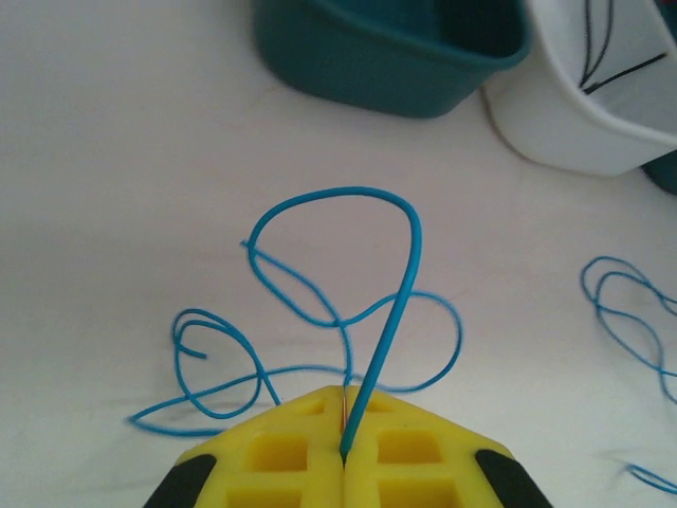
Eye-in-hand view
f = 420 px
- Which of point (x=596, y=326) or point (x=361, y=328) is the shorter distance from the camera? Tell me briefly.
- Point (x=361, y=328), I think.
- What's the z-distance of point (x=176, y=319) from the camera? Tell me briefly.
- Close to 6.7 inches.
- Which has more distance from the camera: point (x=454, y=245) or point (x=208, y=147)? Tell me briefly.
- I think point (x=454, y=245).
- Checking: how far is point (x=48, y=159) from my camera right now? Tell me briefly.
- It's about 6.8 inches away.
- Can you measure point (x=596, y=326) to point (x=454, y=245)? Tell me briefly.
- Best guess: 4.5 inches.
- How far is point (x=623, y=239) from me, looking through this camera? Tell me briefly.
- The depth is 12.4 inches.
